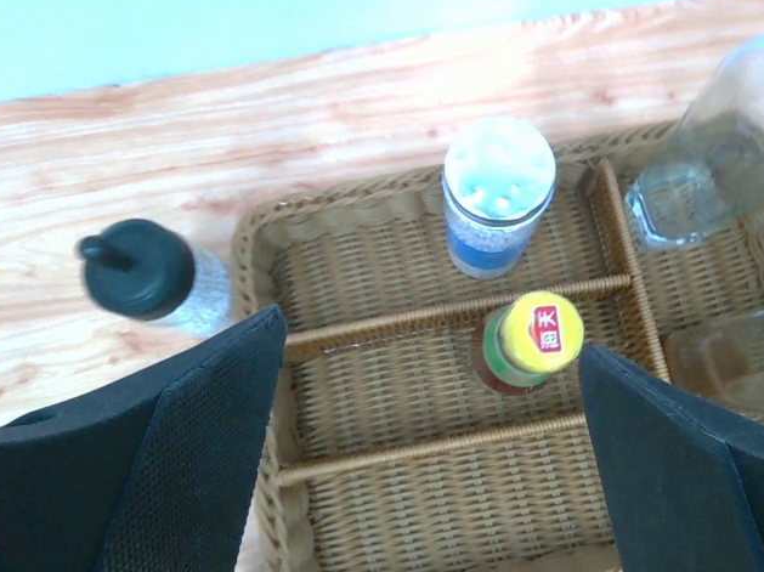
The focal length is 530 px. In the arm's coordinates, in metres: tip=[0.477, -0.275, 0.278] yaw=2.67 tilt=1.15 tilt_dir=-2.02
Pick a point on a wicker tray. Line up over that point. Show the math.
Wicker tray: pixel (429, 474)
Spot straight below the gripper: (450, 403)
Gap right in the picture ≈ -0.015 m
Gap up in the picture ≈ -0.050 m
Picture right, in the arm's axes = (cos(yaw), sin(yaw)) = (cos(2.67), sin(2.67)) = (-0.891, 0.454)
Picture up, in the arm's axes = (-sin(yaw), cos(yaw)) = (-0.454, -0.891)
Move = gap right × picture right + gap up × picture up = -0.015 × (-0.891, 0.454) + (-0.050) × (-0.454, -0.891) = (0.036, 0.038) m
Target = tip + move = (0.477, -0.275) + (0.036, 0.038) = (0.513, -0.237) m
Distance to move = √(0.036² + 0.038²) = 0.052 m
Lined up before the move (within 0.02 m)? 0.052 ≥ 0.02, so no
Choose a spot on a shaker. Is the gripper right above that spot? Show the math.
Shaker: pixel (157, 281)
Spot straight below the gripper: (450, 403)
Gap right in the picture ≈ -0.177 m
Gap up in the picture ≈ 0.063 m
Picture right, in the arm's axes = (cos(yaw), sin(yaw)) = (cos(2.67), sin(2.67)) = (-0.891, 0.454)
Picture up, in the arm's axes = (-sin(yaw), cos(yaw)) = (-0.454, -0.891)
Move = gap right × picture right + gap up × picture up = -0.177 × (-0.891, 0.454) + 0.063 × (-0.454, -0.891) = (0.129, -0.136) m
Target = tip + move = (0.477, -0.275) + (0.129, -0.136) = (0.606, -0.411) m
Distance to move = √(0.129² + (-0.136)²) = 0.187 m
Lined up (within 0.02 m)? 0.187 ≥ 0.02, so no
